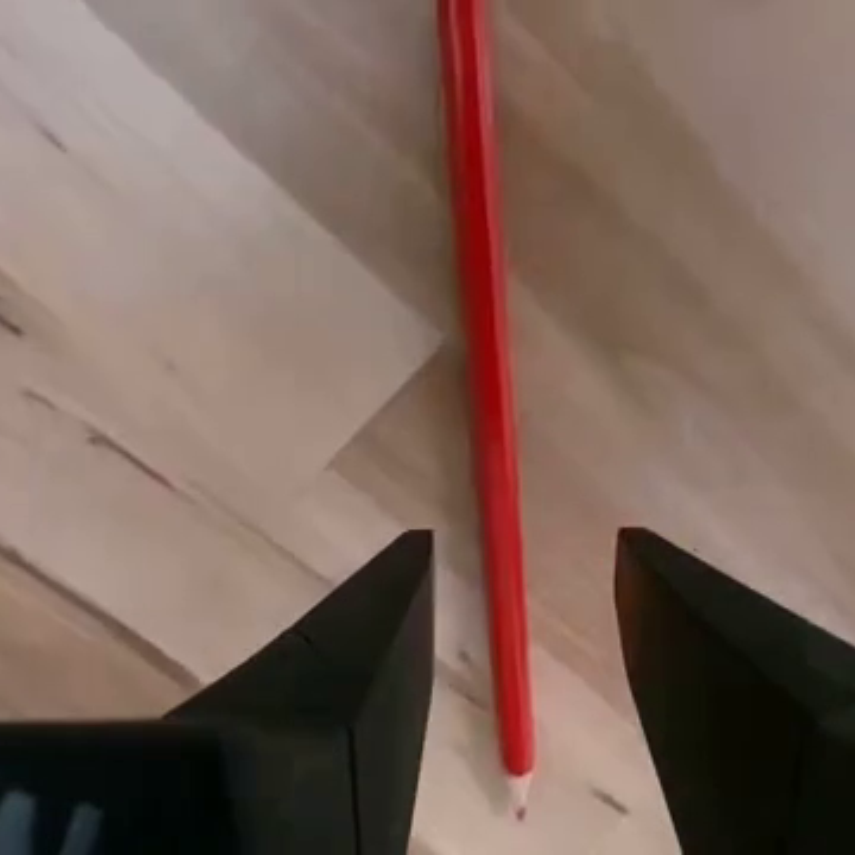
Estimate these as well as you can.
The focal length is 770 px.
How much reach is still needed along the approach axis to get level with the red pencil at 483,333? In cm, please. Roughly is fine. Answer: 3
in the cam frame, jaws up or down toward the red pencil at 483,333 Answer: up
